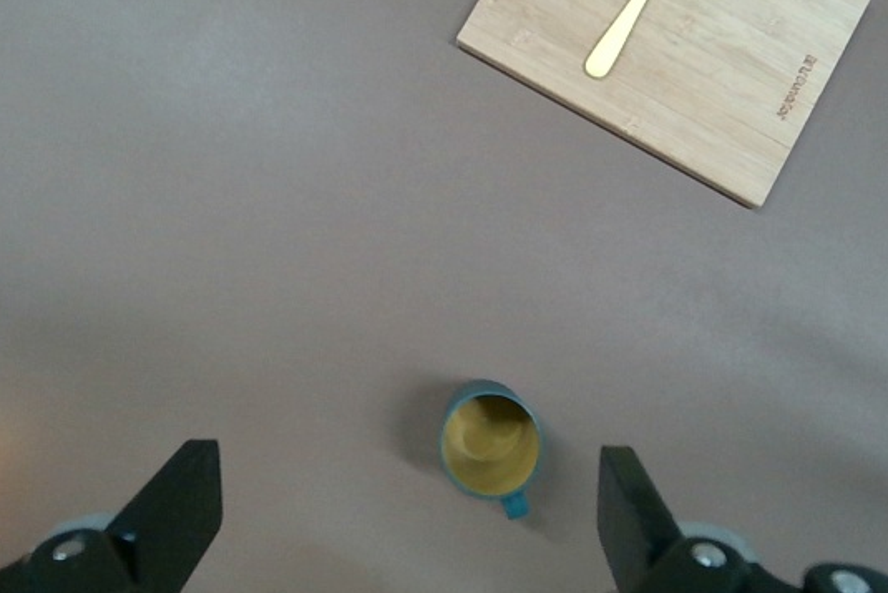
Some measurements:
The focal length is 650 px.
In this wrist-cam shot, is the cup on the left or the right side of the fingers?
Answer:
right
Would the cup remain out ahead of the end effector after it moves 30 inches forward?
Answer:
No.
